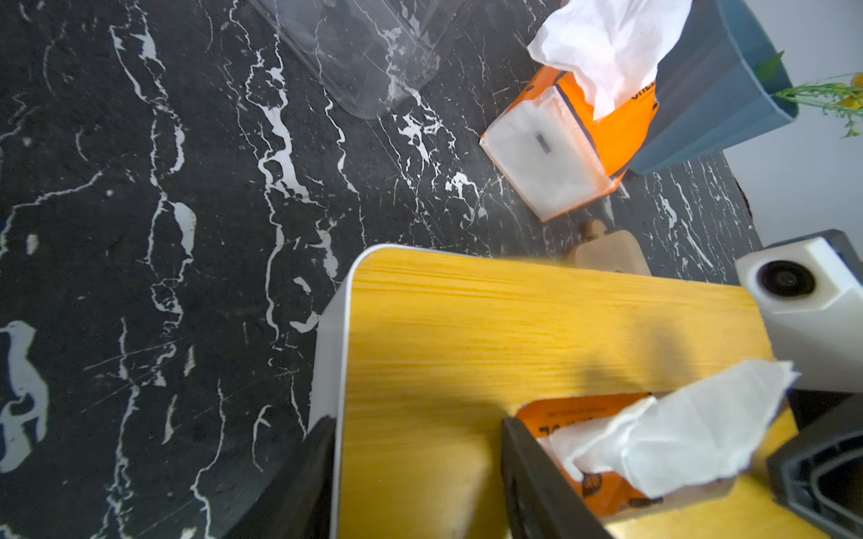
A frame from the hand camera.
The sideways and vertical offset from the gripper's axis to the yellow wooden lid at <514, 327> is three centimetres right and two centimetres up.
Your fingertips get to the orange tissue paper pack at <536, 416> if you move the hand four centimetres right, zero centimetres up and zero centimetres forward.
The distance from the fingertips to the white tissue at <691, 434> is eight centimetres.
In the gripper's forward direction, the gap from the tips to the yellow wooden lid at <514, 327> measures two centimetres.
